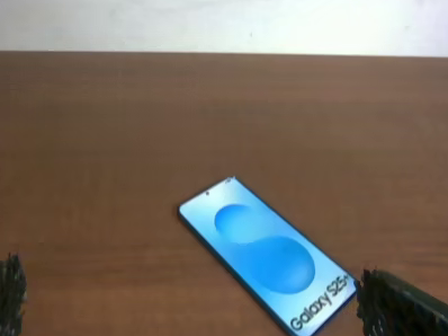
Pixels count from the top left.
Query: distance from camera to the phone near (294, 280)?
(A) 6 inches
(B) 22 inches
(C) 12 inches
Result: C
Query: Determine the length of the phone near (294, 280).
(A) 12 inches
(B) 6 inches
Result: B
